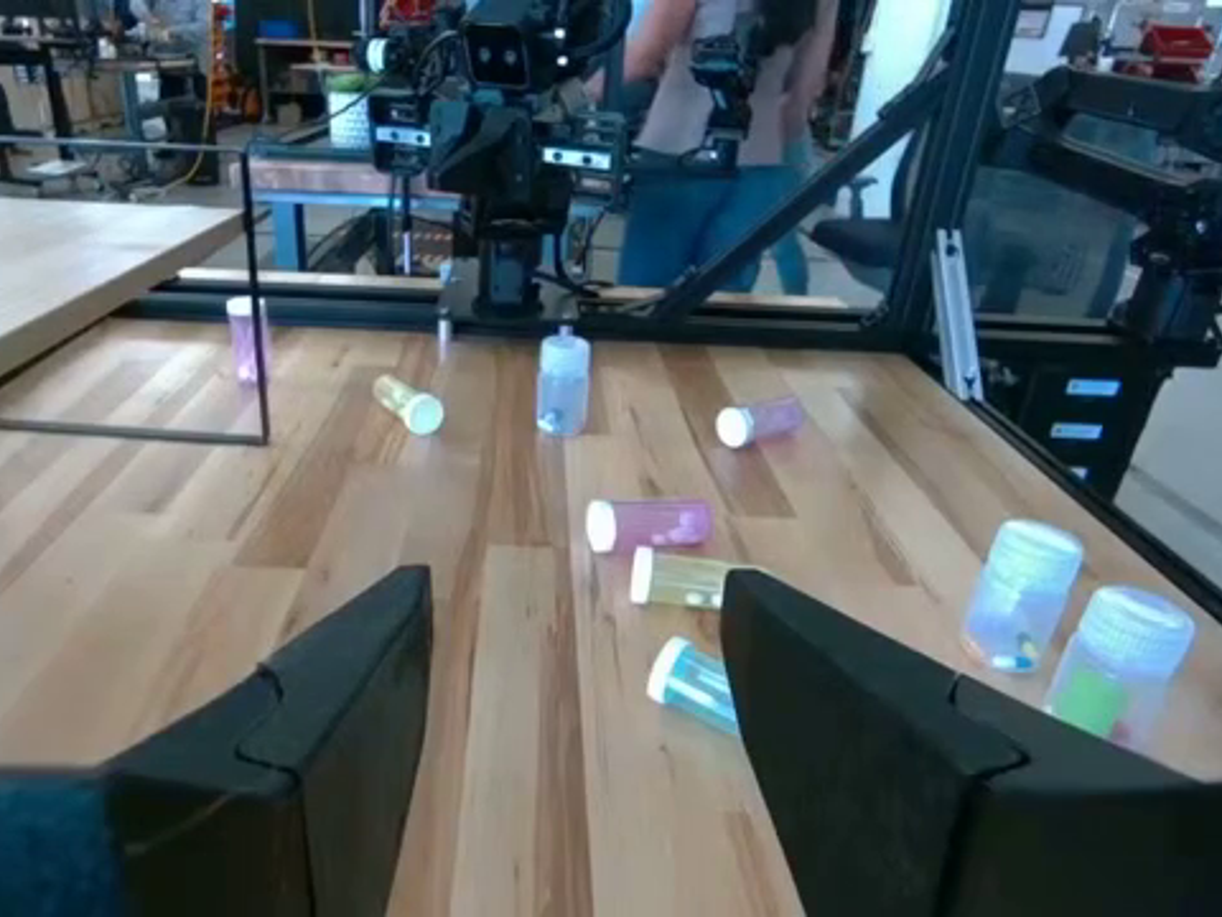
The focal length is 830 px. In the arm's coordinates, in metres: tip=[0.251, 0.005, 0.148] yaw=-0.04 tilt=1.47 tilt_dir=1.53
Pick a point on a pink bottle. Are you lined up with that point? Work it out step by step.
Pink bottle: pixel (632, 523)
Going straight down, the gripper lands: below the picture
Gap right in the picture ≈ 0.052 m
Gap up in the picture ≈ 0.279 m
Picture right, in the arm's axes = (cos(yaw), sin(yaw)) = (cos(-0.04), sin(-0.04)) = (0.999, -0.040)
Picture up, in the arm's axes = (-sin(yaw), cos(yaw)) = (0.040, 0.999)
Move = gap right * picture right + gap up * picture up = 0.052 * (0.999, -0.040) + 0.279 * (0.040, 0.999) = (0.063, 0.277) m
New position = tip + move = (0.251, 0.005) + (0.063, 0.277) = (0.314, 0.282) m
Length of the move = sqrt(0.063^2 + 0.277^2) = 0.284 m
Lined up (within 0.02 m)? 0.284 >= 0.02, so no
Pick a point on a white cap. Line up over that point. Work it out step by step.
White cap: pixel (678, 645)
Going straight down, the gripper lands: below the picture
Gap right in the picture ≈ 0.057 m
Gap up in the picture ≈ 0.172 m
Picture right, in the arm's axes = (cos(yaw), sin(yaw)) = (cos(-0.04), sin(-0.04)) = (0.999, -0.040)
Picture up, in the arm's axes = (-sin(yaw), cos(yaw)) = (0.040, 0.999)
Move = gap right * picture right + gap up * picture up = 0.057 * (0.999, -0.040) + 0.172 * (0.040, 0.999) = (0.064, 0.170) m
New position = tip + move = (0.251, 0.005) + (0.064, 0.170) = (0.315, 0.175) m
Length of the move = sqrt(0.064^2 + 0.170^2) = 0.182 m
Lined up already (within 0.02 m)? 0.182 >= 0.02, so no
